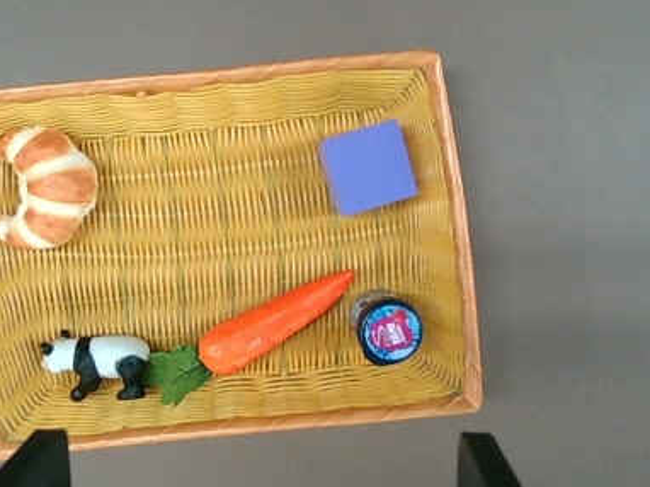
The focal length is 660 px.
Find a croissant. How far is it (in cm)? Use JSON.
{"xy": [58, 181], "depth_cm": 51.4}
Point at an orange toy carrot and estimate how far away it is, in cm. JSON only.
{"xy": [259, 329], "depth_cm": 54.0}
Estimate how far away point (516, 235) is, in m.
0.577
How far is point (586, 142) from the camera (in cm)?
57.7
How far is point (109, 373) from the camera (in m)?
0.538
